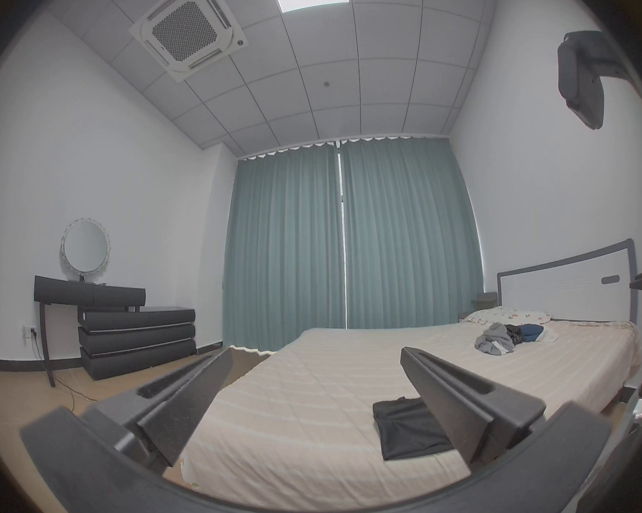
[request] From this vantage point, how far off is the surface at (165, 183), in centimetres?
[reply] Around 177 centimetres
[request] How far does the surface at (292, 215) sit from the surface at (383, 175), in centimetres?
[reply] Around 129 centimetres
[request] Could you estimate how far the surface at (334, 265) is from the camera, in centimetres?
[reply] Around 211 centimetres
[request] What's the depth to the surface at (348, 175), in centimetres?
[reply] Around 231 centimetres
